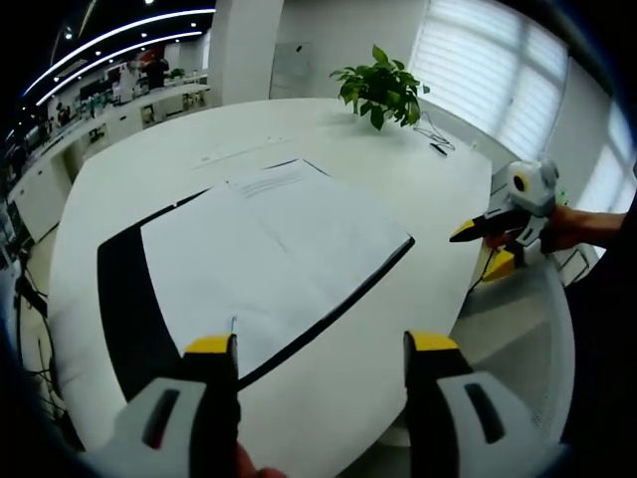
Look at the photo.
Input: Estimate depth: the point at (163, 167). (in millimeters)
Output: The point at (163, 167) sits about 390 millimeters away.
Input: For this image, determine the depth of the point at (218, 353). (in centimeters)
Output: 7.7 centimeters or so.
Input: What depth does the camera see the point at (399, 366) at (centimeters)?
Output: The point at (399, 366) sits about 19.9 centimeters away.
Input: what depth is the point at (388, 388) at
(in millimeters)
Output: Approximately 181 millimeters.
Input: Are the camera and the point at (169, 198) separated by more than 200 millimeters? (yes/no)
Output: Yes.
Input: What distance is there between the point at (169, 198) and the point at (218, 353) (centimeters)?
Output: approx 37.0 centimeters
